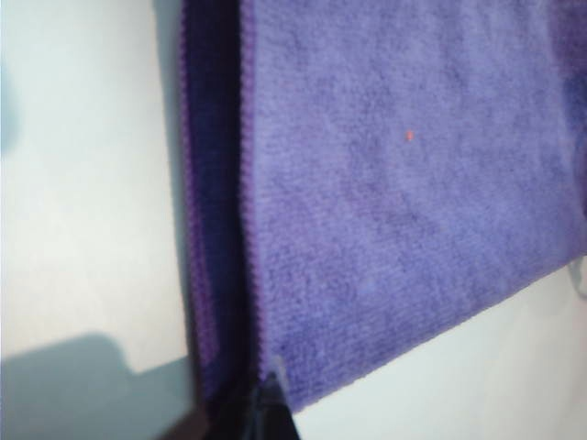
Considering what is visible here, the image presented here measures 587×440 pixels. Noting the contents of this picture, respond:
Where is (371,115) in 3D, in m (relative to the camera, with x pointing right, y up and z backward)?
(0.022, 0.034, -0.134)

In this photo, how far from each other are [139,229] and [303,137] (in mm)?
49

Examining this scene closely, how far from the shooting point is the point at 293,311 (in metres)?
0.109

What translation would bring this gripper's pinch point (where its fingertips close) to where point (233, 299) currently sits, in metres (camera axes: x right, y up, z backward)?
(-0.008, 0.018, -0.011)

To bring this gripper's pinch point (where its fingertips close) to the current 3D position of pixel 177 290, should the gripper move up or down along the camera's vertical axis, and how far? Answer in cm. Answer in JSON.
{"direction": "up", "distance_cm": 2.1}

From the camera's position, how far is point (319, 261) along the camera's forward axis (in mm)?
117

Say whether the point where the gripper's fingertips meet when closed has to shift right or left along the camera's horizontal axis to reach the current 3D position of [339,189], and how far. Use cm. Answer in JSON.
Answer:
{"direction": "right", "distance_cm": 2.1}

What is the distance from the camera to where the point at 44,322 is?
0.087 metres

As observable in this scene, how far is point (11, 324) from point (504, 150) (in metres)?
0.197

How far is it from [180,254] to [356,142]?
63mm

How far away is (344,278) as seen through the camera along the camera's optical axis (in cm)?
12.3

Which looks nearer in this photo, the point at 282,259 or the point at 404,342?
the point at 282,259

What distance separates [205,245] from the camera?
103mm

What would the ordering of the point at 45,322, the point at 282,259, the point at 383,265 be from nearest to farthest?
the point at 45,322 → the point at 282,259 → the point at 383,265

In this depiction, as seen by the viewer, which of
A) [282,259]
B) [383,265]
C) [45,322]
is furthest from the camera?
[383,265]

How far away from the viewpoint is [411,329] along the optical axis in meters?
0.140

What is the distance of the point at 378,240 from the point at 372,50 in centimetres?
6.1

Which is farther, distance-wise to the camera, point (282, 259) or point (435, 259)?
point (435, 259)

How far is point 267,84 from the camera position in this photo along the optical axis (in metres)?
0.106

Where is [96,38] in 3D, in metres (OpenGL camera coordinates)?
(-0.046, 0.041, -0.094)

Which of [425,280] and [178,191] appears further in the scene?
[425,280]

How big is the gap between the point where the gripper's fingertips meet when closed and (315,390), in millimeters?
24

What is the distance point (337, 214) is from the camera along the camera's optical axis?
12.4cm

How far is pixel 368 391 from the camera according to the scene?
147 millimetres

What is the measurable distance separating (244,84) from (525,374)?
0.694 feet

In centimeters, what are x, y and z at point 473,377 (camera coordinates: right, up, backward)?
(7.7, -7.0, -18.8)
